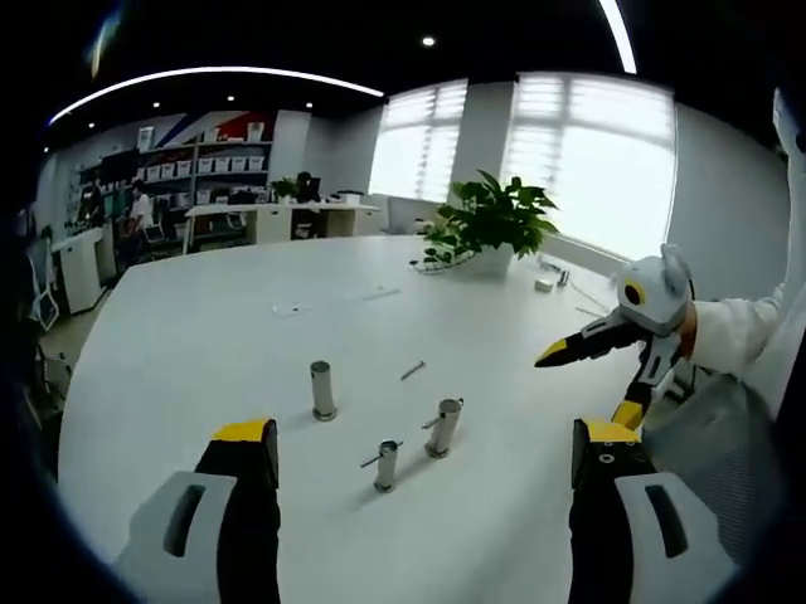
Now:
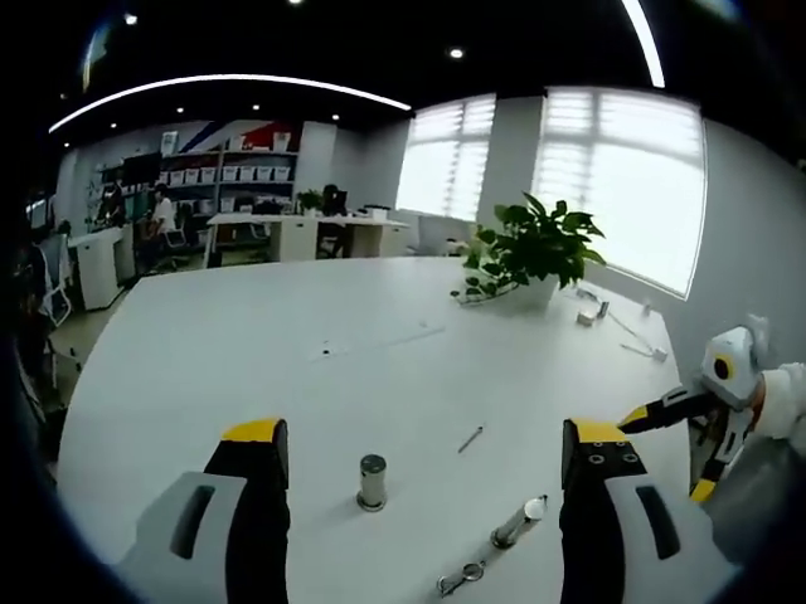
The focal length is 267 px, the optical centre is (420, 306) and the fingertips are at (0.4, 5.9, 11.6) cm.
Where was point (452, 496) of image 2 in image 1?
[393, 411]
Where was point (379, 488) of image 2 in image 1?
[328, 396]
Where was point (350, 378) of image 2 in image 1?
[312, 328]
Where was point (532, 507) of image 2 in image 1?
[447, 405]
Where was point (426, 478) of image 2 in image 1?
[371, 397]
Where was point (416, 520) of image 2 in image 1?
[360, 428]
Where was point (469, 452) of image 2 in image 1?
[411, 379]
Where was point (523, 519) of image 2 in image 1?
[440, 416]
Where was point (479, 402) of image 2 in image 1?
[424, 344]
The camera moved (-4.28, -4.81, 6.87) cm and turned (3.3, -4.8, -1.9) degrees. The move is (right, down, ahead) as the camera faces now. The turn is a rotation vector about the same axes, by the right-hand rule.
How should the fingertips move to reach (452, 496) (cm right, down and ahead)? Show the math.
Same point in image 1: (393, 411)
Lens distortion: too large to triangulate
Depth by eye ≈ 20.6 cm
Right of the camera ≈ 3.1 cm
Down from the camera ≈ 18.2 cm
Offset = (right, down, depth) − fingertips = (3.1, 18.2, 20.6) − (0.4, 5.9, 11.6) = (2.7, 12.3, 9.0) cm
Between the fingers? no
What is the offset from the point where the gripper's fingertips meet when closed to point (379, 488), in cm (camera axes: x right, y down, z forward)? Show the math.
Same point in image 1: (328, 396)
Lens distortion: too large to triangulate
Depth by eye ≈ 17.5 cm
Right of the camera ≈ -3.3 cm
Down from the camera ≈ 14.6 cm
Offset = (right, down, depth) − fingertips = (-3.3, 14.6, 17.5) − (0.4, 5.9, 11.6) = (-3.7, 8.7, 5.9) cm
Between the fingers? no
